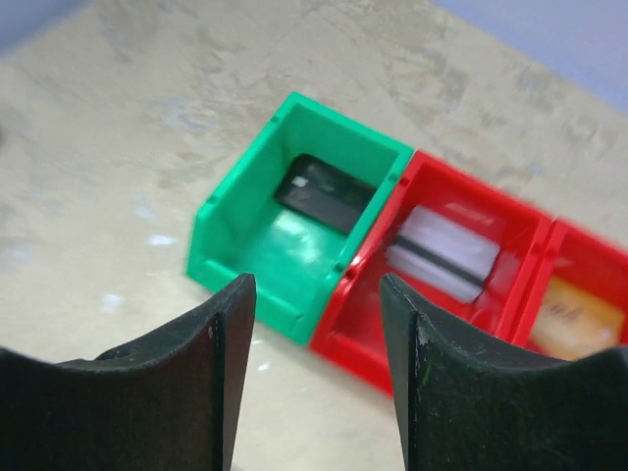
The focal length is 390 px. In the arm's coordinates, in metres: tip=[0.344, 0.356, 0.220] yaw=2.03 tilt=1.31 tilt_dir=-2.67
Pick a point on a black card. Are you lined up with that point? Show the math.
Black card: pixel (317, 190)
Going straight down, the gripper lands at: (328, 345)
Offset right in the image ≈ -0.010 m
Offset up in the image ≈ 0.152 m
Image right, in the arm's axes = (cos(yaw), sin(yaw)) = (cos(2.03), sin(2.03)) = (-0.443, 0.896)
Image up, in the arm's axes = (-sin(yaw), cos(yaw)) = (-0.896, -0.443)
Move = offset right × image right + offset up × image up = -0.010 × (-0.443, 0.896) + 0.152 × (-0.896, -0.443) = (-0.132, -0.076) m
New position = tip + move = (0.344, 0.356) + (-0.132, -0.076) = (0.212, 0.280) m
Length of the move = √((-0.132)² + (-0.076)²) = 0.152 m
Lined up (within 0.02 m)? 0.152 ≥ 0.02, so no
